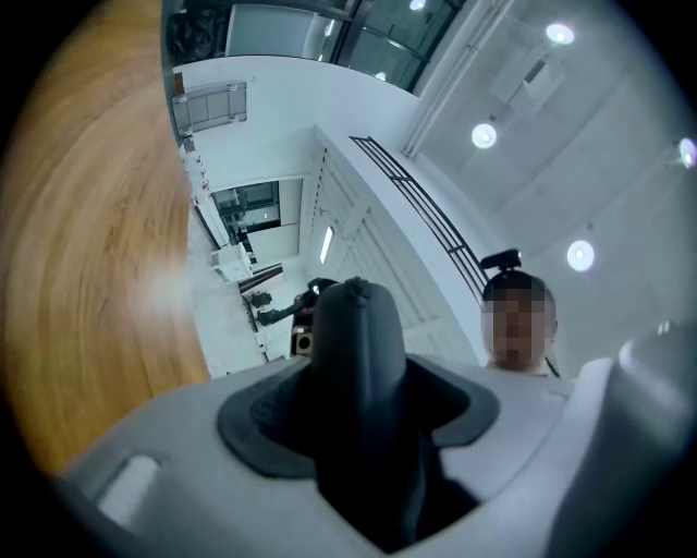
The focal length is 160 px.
When the surface at (x=374, y=235) and the surface at (x=298, y=284) are compared by camera distance, the farther is the surface at (x=298, y=284).
In the comparison between the surface at (x=429, y=300) and the surface at (x=252, y=201), the closer to the camera is the surface at (x=429, y=300).
Looking through the camera, the surface at (x=254, y=159) is about 7.3 ft away.
The depth of the surface at (x=418, y=242) is 5.3 ft.
Looking through the camera, the surface at (x=367, y=232) is about 8.0 ft away.
